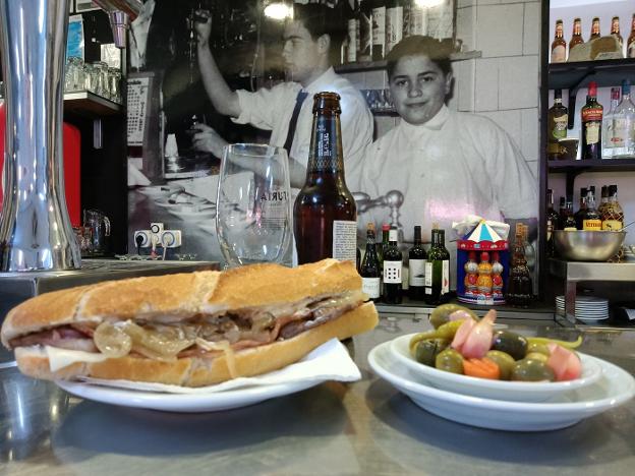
Before I do anything, I need to know how wide the beer glass is.
Answer: It measures about 8.8 centimetres.
Which one's further back, the white bowl seen at (494, 384) or the beer glass?
Answer: That would be the beer glass.
Estimate the actual length of the white bowl seen at (494, 384).
Answer: 14.0 centimetres end to end.
Measure the bowl of olives seen at (509, 361) for me, longest side.
Answer: 14.6 centimetres end to end.
So how long's the white oval plate seen at (183, 399)?
Answer: I'd guess 17.9 centimetres.
Say the depth of the white oval plate seen at (183, 399).
Answer: About 39.3 centimetres.
